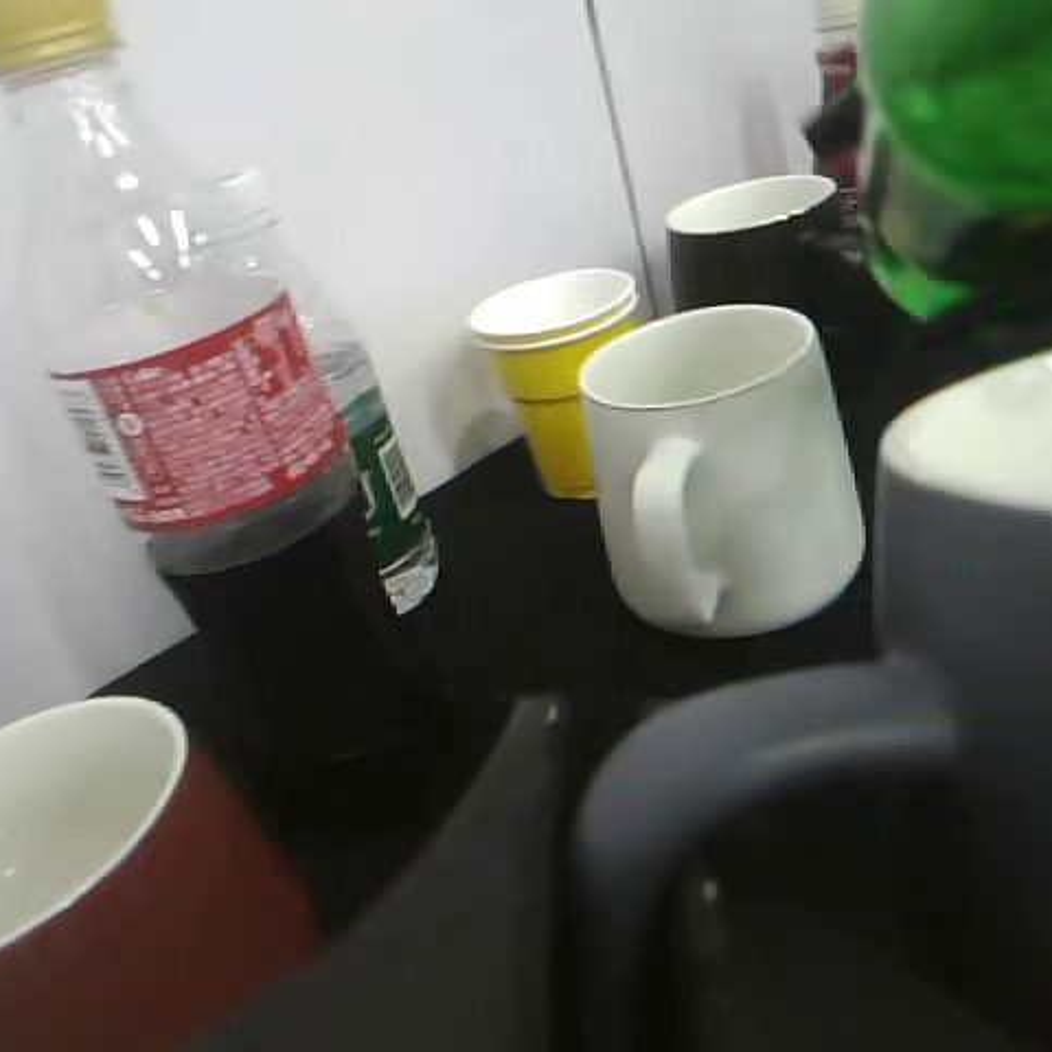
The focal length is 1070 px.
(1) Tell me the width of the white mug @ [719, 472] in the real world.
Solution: 8.6 centimeters
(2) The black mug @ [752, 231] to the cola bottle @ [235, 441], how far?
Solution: 31.1 centimeters
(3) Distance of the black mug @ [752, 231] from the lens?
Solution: 50.2 centimeters
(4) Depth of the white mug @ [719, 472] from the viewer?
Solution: 33.5 centimeters
